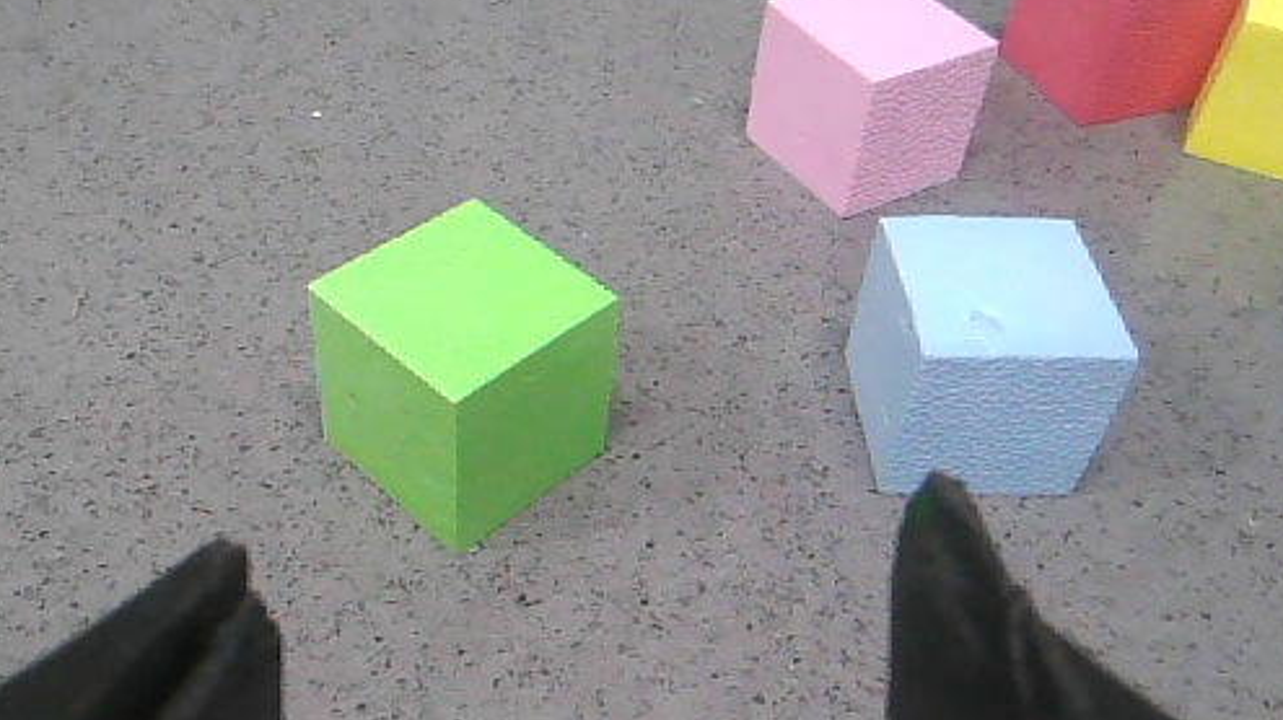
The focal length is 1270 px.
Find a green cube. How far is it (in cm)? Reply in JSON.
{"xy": [465, 348], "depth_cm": 32.7}
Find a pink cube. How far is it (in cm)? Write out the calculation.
Pixel: (866, 89)
Opposite edges: (756, 59), (972, 125)
Size in the image = √((972 - 756)² + (125 - 59)²) = 226 px
Physical size ≈ 8.5 cm
Distance from the camera = focal length · physical size / size in the image = 1270 · 8.5 / 226 = 47.8 cm
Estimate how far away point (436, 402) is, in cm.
32.0
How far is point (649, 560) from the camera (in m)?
0.36
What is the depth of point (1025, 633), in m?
0.10
